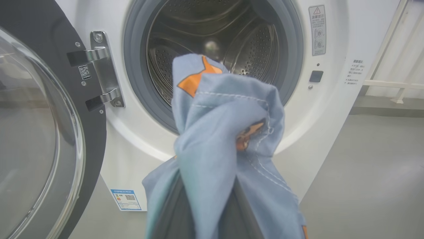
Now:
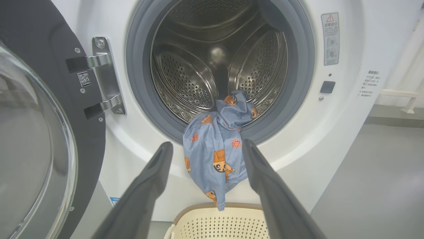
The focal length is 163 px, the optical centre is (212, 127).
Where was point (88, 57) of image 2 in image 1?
[88, 51]
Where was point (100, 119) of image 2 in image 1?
[101, 111]
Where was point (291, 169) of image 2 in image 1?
[284, 156]
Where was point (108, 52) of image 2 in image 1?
[106, 46]
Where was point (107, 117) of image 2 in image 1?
[107, 109]
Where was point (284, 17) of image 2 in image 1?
[274, 10]
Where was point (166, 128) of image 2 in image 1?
[164, 120]
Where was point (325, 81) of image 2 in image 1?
[313, 71]
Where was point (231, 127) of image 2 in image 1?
hidden
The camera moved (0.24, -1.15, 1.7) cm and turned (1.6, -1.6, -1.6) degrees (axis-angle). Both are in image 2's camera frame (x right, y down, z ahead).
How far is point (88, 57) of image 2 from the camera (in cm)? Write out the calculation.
In image 1: (88, 51)
Lens distortion: too large to triangulate
Depth by eye ≈ 24.6 cm
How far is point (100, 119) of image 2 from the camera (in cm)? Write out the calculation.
In image 1: (101, 111)
Lens distortion: small
Without the rotation = (101, 111) rotated by (-1.6, 1.6, 1.6) degrees = (108, 113)
Parallax in x = 108 - 100 = 8 px, too small to triangulate
Depth by eye ≈ 27.9 cm
